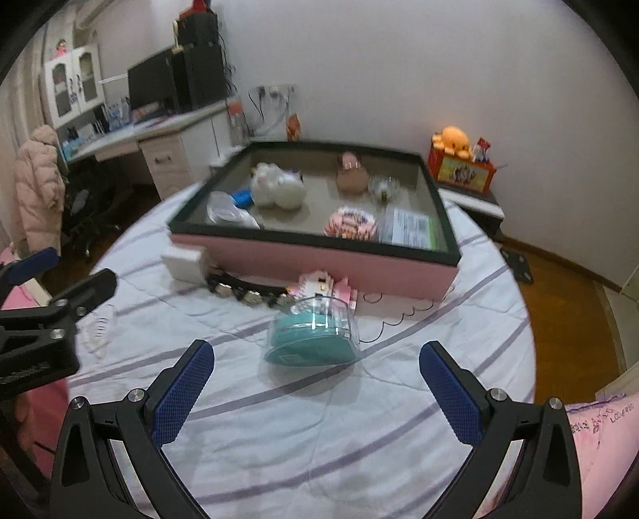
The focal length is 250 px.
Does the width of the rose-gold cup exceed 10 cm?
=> no
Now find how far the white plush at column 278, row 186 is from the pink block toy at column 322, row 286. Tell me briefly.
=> Straight line: 14.2 cm.
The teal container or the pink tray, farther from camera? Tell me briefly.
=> The pink tray, it's more distant.
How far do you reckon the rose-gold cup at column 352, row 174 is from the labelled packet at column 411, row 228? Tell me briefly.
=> roughly 12.8 cm
